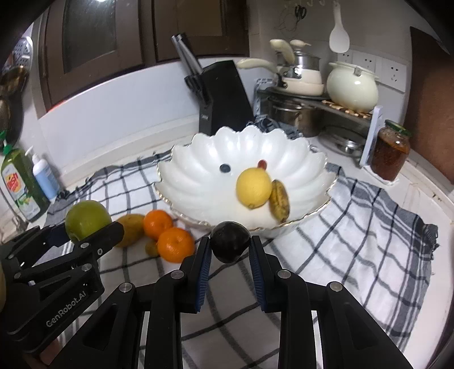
is the bowl @ 199,192 farther from the camera than the dark round fruit @ 230,238 or closer? one word please

farther

depth check: moving the dark round fruit @ 230,238 to the small banana, does it go closer to the camera or farther from it?

farther

Across the image, toward the bowl @ 199,192, which way does the small banana need to go? Left or right?

left

